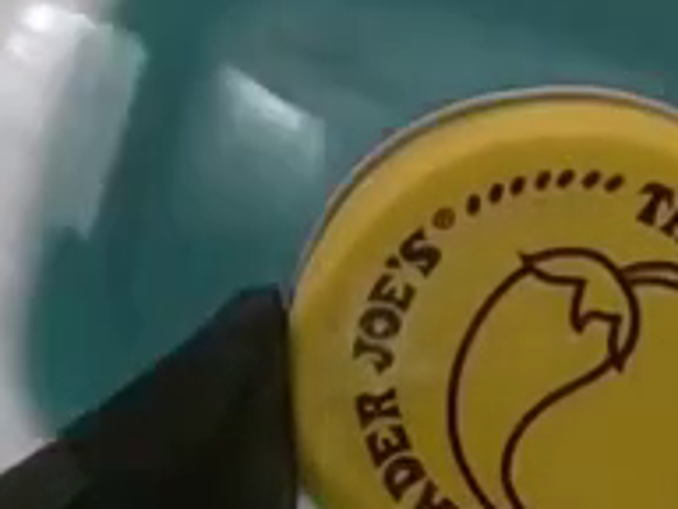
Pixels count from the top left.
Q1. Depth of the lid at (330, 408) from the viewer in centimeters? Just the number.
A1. 10.0

